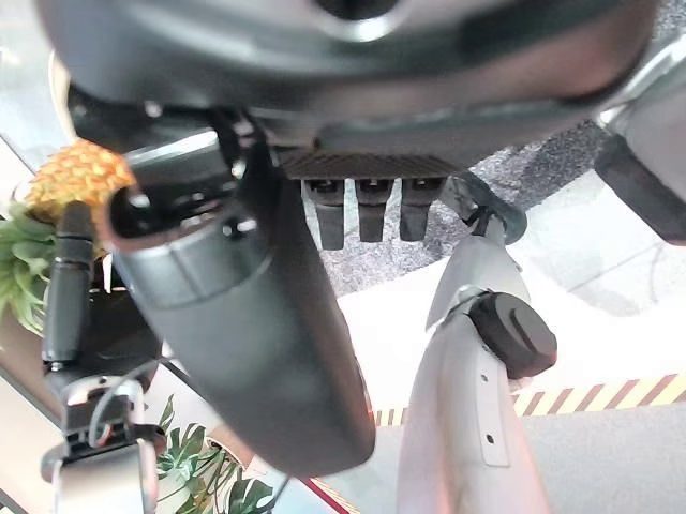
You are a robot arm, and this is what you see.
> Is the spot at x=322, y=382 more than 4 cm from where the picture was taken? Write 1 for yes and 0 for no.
1
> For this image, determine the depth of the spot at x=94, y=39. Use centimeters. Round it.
4 cm
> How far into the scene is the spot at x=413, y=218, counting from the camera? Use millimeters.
147 mm
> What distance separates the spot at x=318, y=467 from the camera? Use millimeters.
93 mm
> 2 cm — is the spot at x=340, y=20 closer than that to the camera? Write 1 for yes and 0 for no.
0
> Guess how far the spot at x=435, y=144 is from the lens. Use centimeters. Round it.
6 cm
